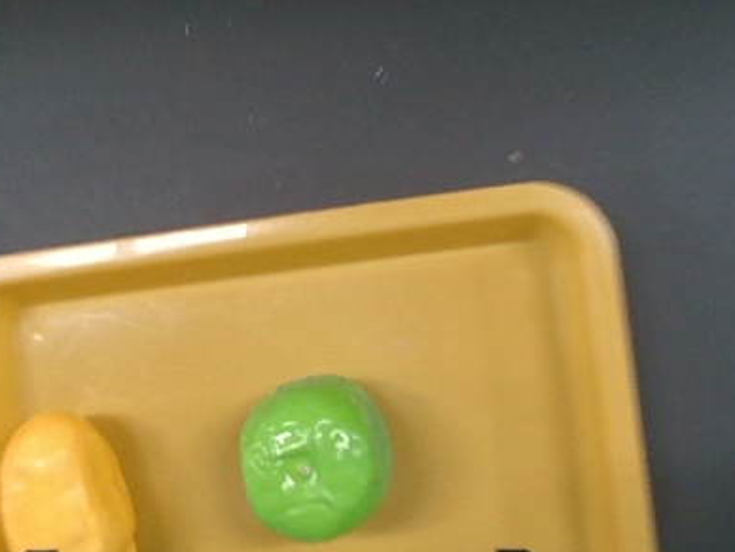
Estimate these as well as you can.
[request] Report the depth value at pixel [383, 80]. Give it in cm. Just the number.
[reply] 38.2
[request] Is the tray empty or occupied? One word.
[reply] Occupied
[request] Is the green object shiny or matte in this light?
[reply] It looks shiny, with bright reflections on its surface.
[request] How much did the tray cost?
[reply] Can't tell from a photo.
